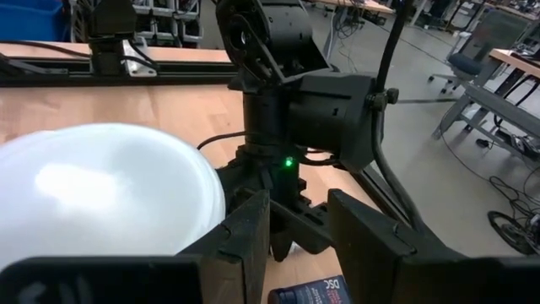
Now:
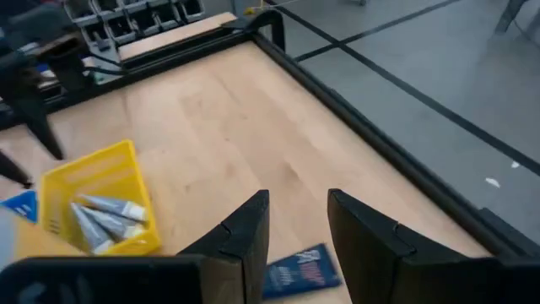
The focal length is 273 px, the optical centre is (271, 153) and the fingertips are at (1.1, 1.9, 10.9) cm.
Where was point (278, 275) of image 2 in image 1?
[312, 295]
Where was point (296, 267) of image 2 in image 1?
[324, 291]
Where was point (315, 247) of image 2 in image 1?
[335, 277]
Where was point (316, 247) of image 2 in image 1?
[336, 278]
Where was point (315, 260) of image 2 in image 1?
[336, 288]
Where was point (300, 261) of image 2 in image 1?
[326, 287]
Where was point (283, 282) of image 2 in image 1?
[316, 302]
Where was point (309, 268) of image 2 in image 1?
[332, 294]
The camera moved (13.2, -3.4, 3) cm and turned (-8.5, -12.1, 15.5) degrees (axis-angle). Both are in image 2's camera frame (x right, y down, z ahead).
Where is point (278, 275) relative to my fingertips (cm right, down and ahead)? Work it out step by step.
In image 1: (312, 295)
Lens distortion: small
With the camera's turn undone = (312, 295) rotated by (8.5, 12.1, -15.5) degrees = (401, 231)
Parallax in x = 401 - 278 = 123 px
Pixels from centre = 401 - 271 = 130 px
Depth = (focal length · move right - pixels from centre · move ahead) / parallax = (273 · 13.2 - 130 · 3) / 123 = (3603.6 - 390) / 123 = 3213.6 / 123 = 26.1 cm
Right of the camera = (x - centre x) · depth / focal length = (278 - 271) · 26.1 / 273 = 0.7 cm
Down from the camera = (y - centre y) · depth / focal length = (275 - 153) · 26.1 / 273 = 11.7 cm
Offset = (right, down, depth) - fingertips = (0.7, 11.7, 26.1) - (1.1, 1.9, 10.9) = (-0.4, 9.8, 15.2) cm
Would the fingertips close on that exact spot? no
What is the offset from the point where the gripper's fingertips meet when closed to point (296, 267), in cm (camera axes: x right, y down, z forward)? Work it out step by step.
In image 1: (324, 291)
Lens distortion: small
With the camera's turn undone = (324, 291) rotated by (8.5, 12.1, -15.5) degrees = (413, 225)
Parallax in x = 413 - 296 = 117 px
Pixels from centre = 413 - 271 = 142 px
Depth = (focal length · move right - pixels from centre · move ahead) / parallax = (273 · 13.2 - 142 · 3) / 117 = (3603.6 - 426) / 117 = 3177.6 / 117 = 27.2 cm
Right of the camera = (x - centre x) · depth / focal length = (296 - 271) · 27.2 / 273 = 2.5 cm
Down from the camera = (y - centre y) · depth / focal length = (267 - 153) · 27.2 / 273 = 11.4 cm
Offset = (right, down, depth) - fingertips = (2.5, 11.4, 27.2) - (1.1, 1.9, 10.9) = (1.4, 9.5, 16.3) cm
Would the fingertips close on that exact spot? no
